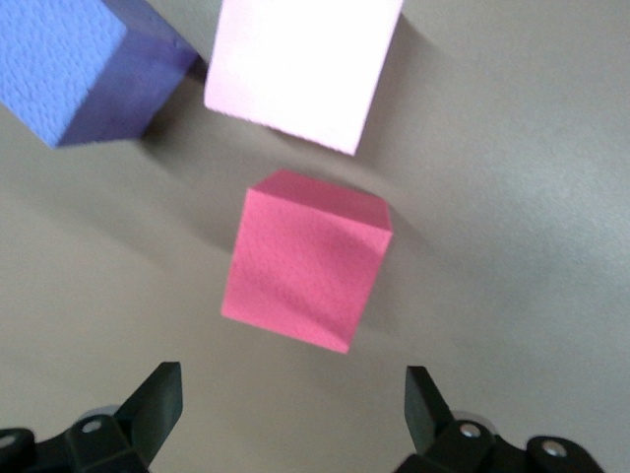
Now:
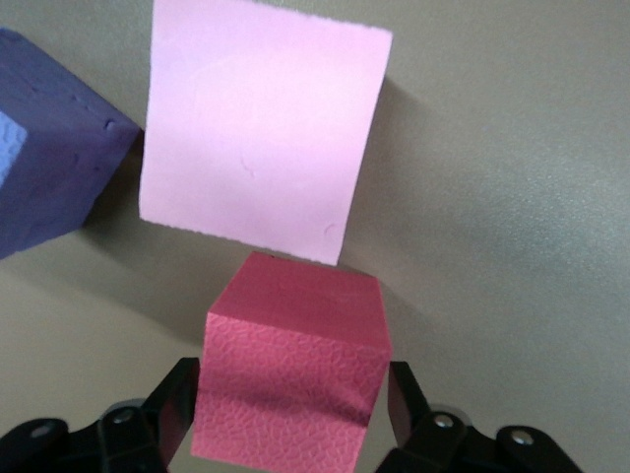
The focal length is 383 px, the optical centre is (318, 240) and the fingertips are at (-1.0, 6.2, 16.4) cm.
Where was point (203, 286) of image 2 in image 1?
[237, 198]
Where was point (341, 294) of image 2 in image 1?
[354, 200]
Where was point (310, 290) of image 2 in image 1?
[329, 193]
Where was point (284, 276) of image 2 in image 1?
[308, 184]
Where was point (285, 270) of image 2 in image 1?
[309, 182]
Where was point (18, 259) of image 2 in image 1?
[89, 154]
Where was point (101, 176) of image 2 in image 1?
[164, 91]
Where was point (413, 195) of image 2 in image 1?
[423, 128]
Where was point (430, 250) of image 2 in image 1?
[433, 181]
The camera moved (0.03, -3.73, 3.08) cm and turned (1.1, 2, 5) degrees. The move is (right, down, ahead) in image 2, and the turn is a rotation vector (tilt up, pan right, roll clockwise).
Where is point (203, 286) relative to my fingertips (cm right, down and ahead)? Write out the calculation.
Same point in image 1: (237, 198)
Lens distortion: small
With the camera's turn undone = (237, 198) rotated by (-1.1, -2, -5) degrees = (220, 213)
Shift in y = 213 - 286 = -73 px
Pixels from centre = 213 - 240 = -27 px
Depth = (focal length × move down - pixels from centre × move ahead) / shift = (383 × (-3.73) - (-27) × 3.08) / (-73) = (-1428.59 - (-83.16)) / (-73) = -1345.43 / (-73) = 18.4 cm
Right of the camera = (x - centre x) × depth / focal length = (203 - 318) × 18.4 / 383 = -5.5 cm
Down from the camera = (y - centre y) × depth / focal length = (286 - 240) × 18.4 / 383 = 2.2 cm
From the fingertips = (right, down, depth) - fingertips = (-5.5, 2.2, 18.4) - (-1.0, 6.2, 16.4) = (-4.5, -4.0, 2.0) cm
Is that point where the fingertips would close? no
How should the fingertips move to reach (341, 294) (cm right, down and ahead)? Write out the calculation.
Same point in image 1: (354, 200)
Lens distortion: small
With the camera's turn undone = (354, 200) rotated by (-1.1, -2, -5) degrees = (337, 205)
Shift in y = 205 - 294 = -89 px
Pixels from centre = 205 - 240 = -35 px
Depth = (focal length × move down - pixels from centre × move ahead) / shift = (383 × (-3.73) - (-35) × 3.08) / (-89) = (-1428.59 - (-107.8)) / (-89) = -1320.79 / (-89) = 14.8 cm
Right of the camera = (x - centre x) × depth / focal length = (341 - 318) × 14.8 / 383 = 0.9 cm
Down from the camera = (y - centre y) × depth / focal length = (294 - 240) × 14.8 / 383 = 2.1 cm
From the fingertips = (right, down, depth) - fingertips = (0.9, 2.1, 14.8) - (-1.0, 6.2, 16.4) = (1.9, -4.1, -1.6) cm
Is that point where the fingertips would close? no
